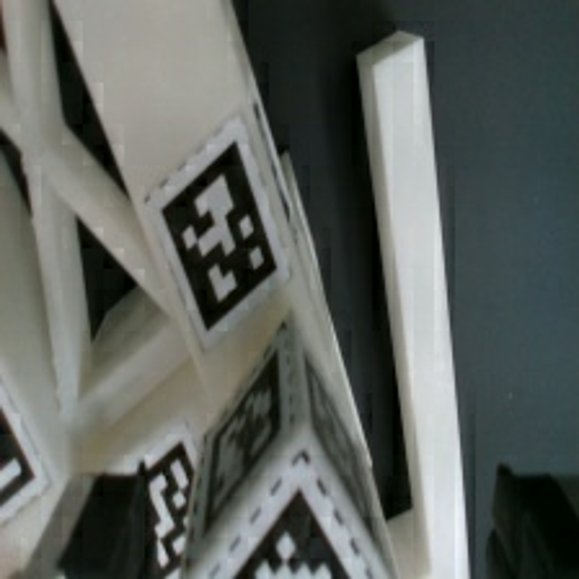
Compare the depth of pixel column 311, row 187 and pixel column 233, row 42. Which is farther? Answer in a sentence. My answer is pixel column 311, row 187.
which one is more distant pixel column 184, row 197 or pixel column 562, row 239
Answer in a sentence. I'd go with pixel column 562, row 239.
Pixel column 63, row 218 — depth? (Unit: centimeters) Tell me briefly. Close to 10.8 cm.
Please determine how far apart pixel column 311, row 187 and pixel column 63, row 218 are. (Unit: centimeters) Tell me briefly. 11.5 cm or so.
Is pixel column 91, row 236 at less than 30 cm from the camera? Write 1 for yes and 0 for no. 1
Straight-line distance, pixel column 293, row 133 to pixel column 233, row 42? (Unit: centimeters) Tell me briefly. About 10.3 cm apart.
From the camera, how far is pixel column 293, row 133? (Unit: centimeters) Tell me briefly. Looks like 19.2 cm.
